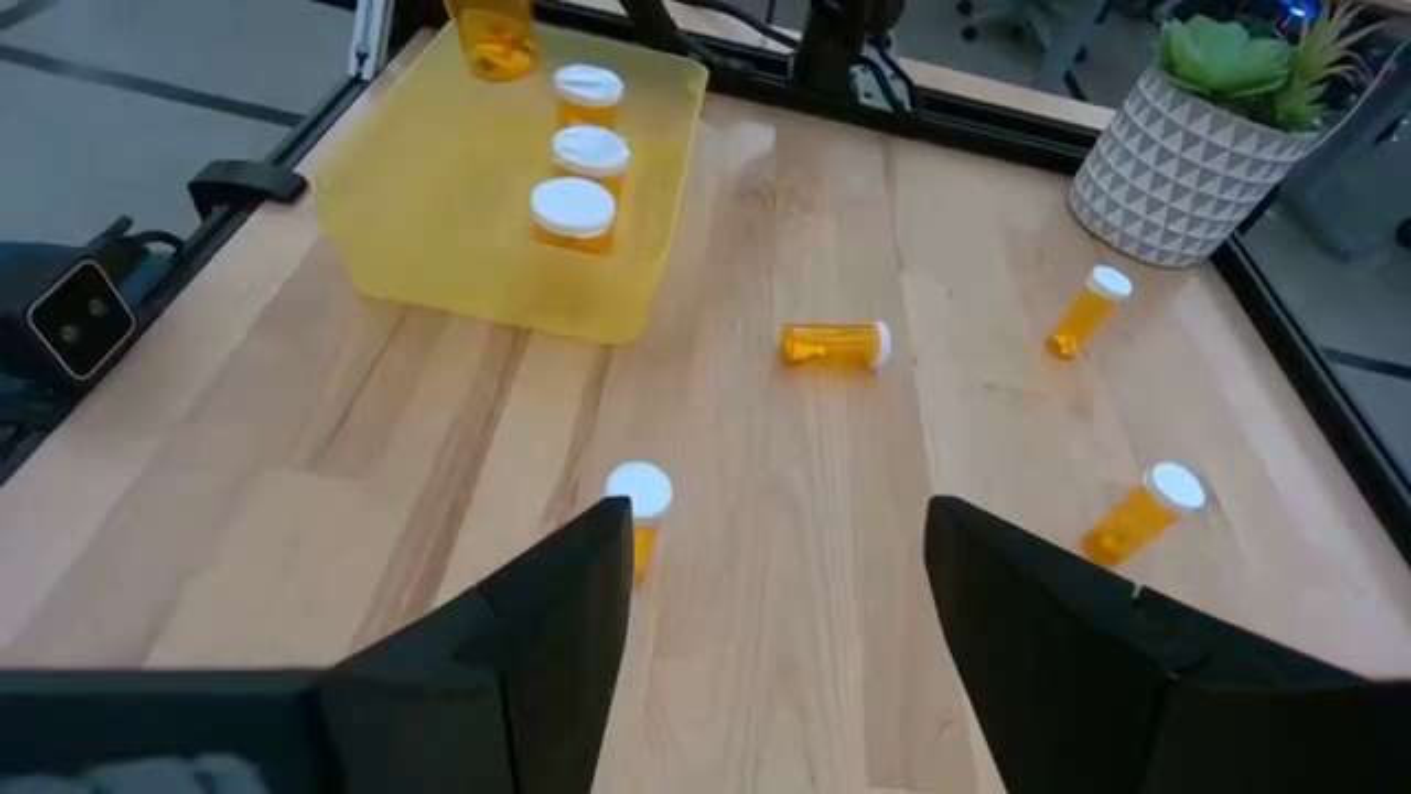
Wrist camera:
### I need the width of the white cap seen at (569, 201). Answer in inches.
Probably around 1.7 in.

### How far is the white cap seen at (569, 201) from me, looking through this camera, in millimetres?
The depth is 384 mm.

